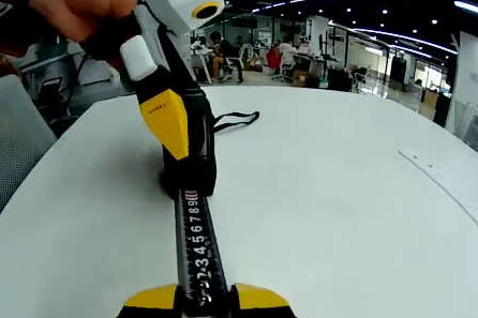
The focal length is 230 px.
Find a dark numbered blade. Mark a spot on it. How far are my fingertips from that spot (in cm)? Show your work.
Where the fingertips would meet: pixel (215, 283), depth ≈ 12.5 cm
Dark numbered blade: pixel (200, 270), depth ≈ 12.4 cm
Ahead = object depth − fingertip depth = 12.4 − 12.5 = -0.1 cm
Right of the fingertips ≈ -0.9 cm
Down from the fingertips ≈ -0.9 cm
Total distance = √(ahead² + right² + down²) = √((-0.1)² + (-0.9)² + (-0.9)²) = 1.3 cm
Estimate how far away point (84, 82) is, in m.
1.096
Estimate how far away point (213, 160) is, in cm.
19.5
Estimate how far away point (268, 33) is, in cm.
486.4
